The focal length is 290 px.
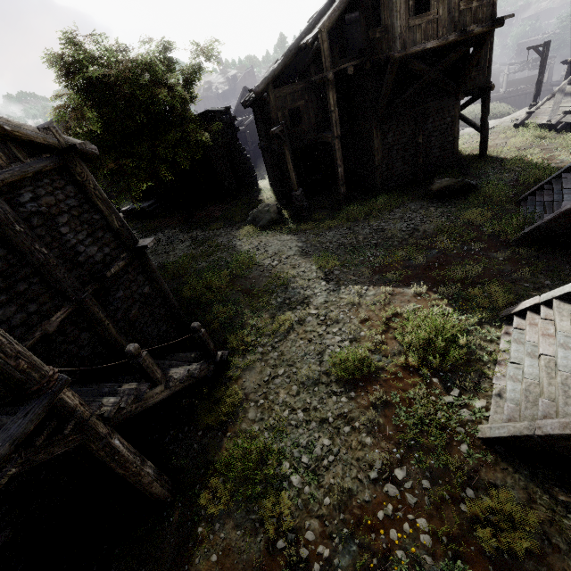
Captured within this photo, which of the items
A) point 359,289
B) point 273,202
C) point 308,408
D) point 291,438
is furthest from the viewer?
point 273,202

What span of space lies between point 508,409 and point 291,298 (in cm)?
713

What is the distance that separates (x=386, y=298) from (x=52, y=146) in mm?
10233

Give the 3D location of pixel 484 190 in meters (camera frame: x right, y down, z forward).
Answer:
(9.41, -4.51, 13.54)

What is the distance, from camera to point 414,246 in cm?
1222

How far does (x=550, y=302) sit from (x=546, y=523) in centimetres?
470

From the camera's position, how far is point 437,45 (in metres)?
12.4

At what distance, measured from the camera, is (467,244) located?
428 inches

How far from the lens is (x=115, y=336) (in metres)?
7.75

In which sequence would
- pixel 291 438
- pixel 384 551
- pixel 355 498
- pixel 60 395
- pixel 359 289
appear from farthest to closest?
1. pixel 359 289
2. pixel 291 438
3. pixel 355 498
4. pixel 384 551
5. pixel 60 395

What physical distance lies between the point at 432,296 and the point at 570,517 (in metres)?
5.69

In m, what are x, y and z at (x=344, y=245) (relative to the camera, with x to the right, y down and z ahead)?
(2.82, -1.89, 13.58)

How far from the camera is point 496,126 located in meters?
22.8

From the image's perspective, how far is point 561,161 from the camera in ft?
48.8

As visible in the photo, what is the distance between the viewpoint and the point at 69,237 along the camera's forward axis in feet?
23.2

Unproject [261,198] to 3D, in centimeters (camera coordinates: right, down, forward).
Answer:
(-190, -701, 2300)

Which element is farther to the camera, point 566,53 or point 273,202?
point 566,53

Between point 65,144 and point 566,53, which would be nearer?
point 65,144

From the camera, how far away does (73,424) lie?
14.7 ft

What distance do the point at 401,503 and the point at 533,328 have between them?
507 cm

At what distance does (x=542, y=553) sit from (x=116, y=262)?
10621 millimetres

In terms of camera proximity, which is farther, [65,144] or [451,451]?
[65,144]

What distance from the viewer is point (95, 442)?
484cm
